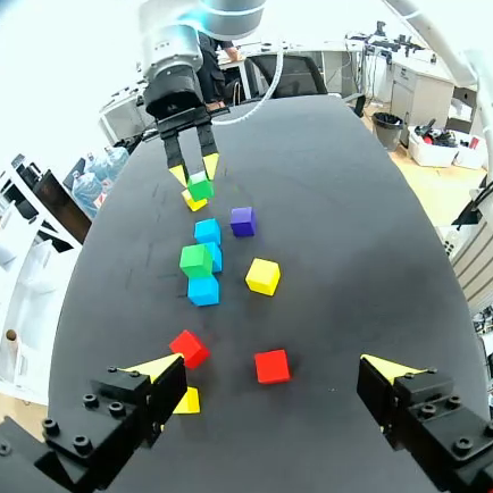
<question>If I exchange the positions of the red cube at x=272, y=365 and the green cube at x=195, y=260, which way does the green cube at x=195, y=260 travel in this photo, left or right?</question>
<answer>Right.</answer>
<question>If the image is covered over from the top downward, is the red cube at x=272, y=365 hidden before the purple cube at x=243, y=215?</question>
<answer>No.</answer>
